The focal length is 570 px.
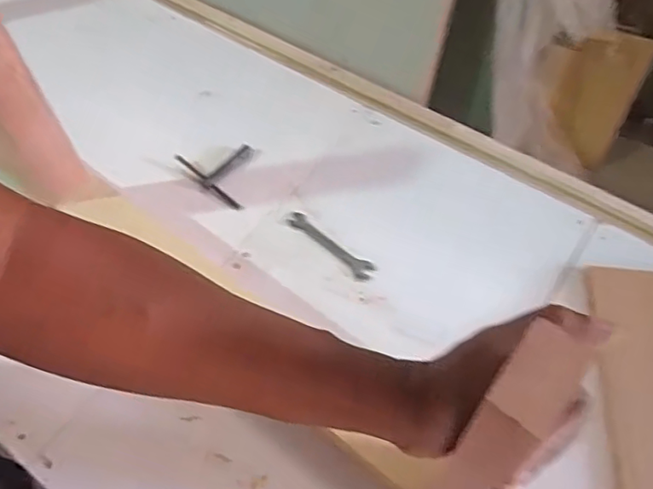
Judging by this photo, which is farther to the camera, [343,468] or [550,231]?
[550,231]

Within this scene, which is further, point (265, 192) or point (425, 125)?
point (425, 125)

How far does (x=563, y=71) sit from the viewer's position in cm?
167.6

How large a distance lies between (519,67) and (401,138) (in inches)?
47.25

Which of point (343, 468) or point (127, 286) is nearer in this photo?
point (127, 286)

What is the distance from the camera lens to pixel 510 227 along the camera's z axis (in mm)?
635

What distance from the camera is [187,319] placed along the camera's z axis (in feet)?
1.013

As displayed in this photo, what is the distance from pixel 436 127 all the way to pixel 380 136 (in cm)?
7.6

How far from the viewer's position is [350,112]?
0.751 metres

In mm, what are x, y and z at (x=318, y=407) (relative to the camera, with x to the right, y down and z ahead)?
(-5, 93, 326)

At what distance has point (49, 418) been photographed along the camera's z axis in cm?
52.9

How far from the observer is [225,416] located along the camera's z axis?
522mm

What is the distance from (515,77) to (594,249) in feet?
4.233

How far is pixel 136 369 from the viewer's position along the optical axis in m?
0.309

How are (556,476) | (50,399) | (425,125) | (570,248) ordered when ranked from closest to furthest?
(556,476) → (50,399) → (570,248) → (425,125)

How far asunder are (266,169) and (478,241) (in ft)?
0.854

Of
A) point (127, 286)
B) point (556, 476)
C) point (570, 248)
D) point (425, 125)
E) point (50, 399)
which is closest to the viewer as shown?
point (127, 286)

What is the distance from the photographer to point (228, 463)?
504 millimetres

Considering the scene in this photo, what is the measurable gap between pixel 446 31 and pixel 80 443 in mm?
1600

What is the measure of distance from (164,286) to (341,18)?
5.842 ft

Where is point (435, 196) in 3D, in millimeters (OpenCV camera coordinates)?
(126, -56, 663)

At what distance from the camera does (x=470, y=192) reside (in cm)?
66.4

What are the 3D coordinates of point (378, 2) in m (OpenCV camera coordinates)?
(0.163, -0.766, 1.801)
